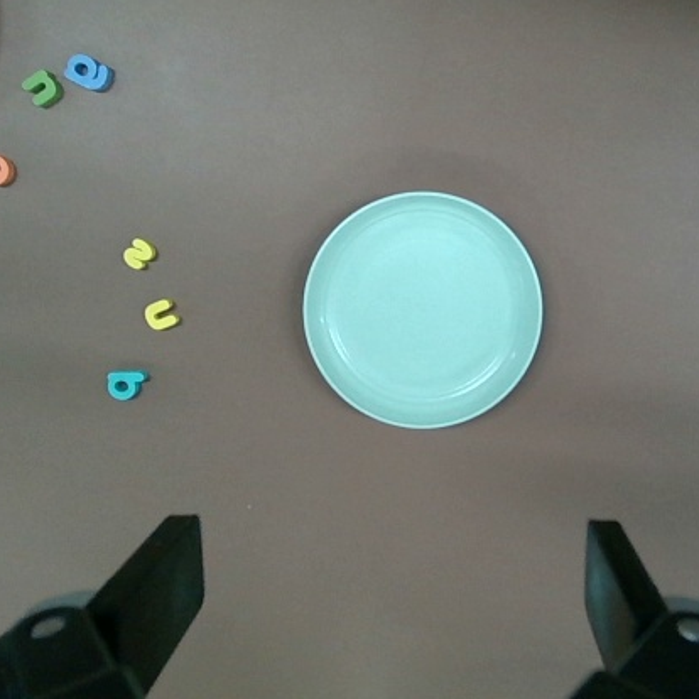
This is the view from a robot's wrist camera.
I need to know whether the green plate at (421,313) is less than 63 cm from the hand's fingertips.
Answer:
Yes
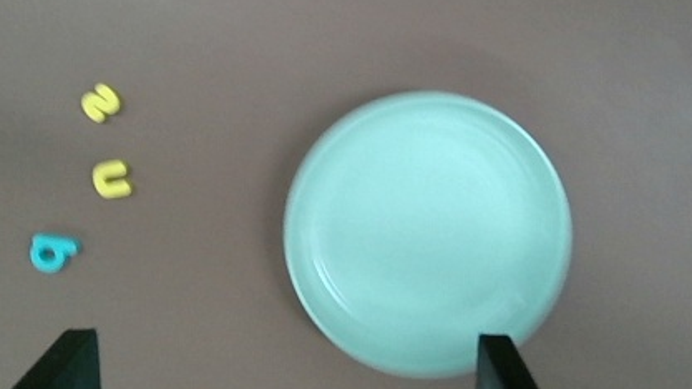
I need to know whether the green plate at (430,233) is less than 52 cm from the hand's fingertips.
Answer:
Yes
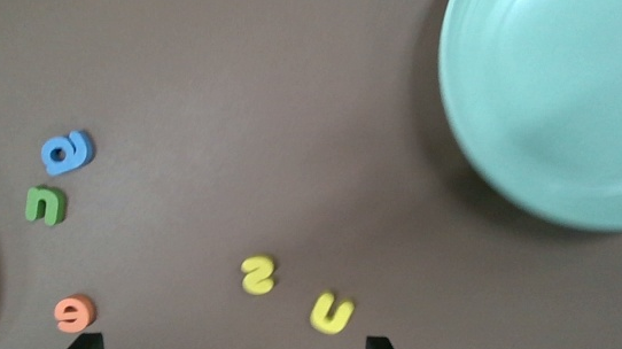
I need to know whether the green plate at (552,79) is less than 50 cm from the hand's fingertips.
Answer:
Yes
